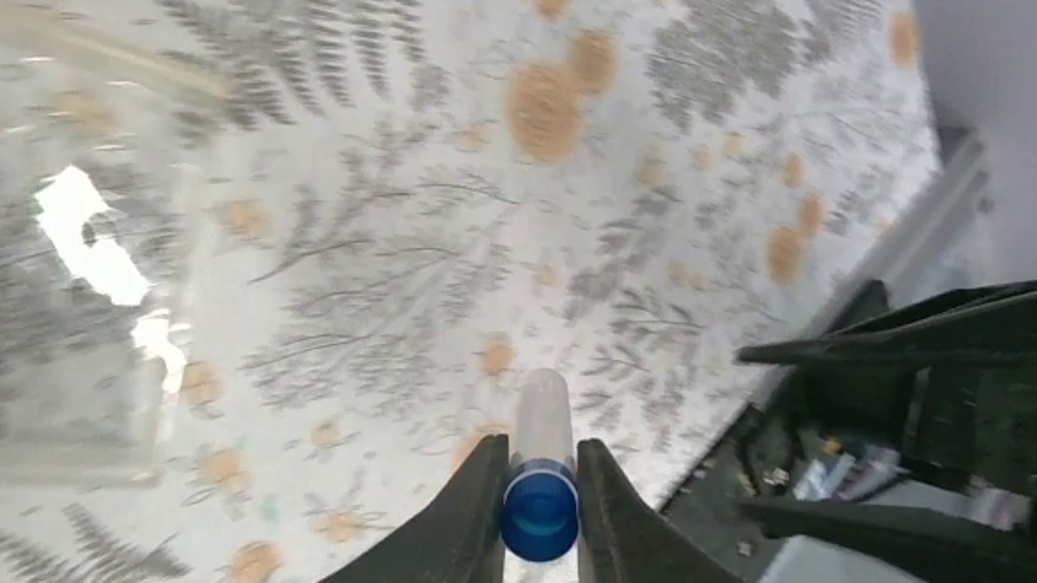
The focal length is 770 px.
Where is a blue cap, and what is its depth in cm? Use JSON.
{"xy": [537, 521], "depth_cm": 12.6}
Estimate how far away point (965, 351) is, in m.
0.185
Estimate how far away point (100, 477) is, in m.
0.261
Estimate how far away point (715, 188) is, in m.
0.456
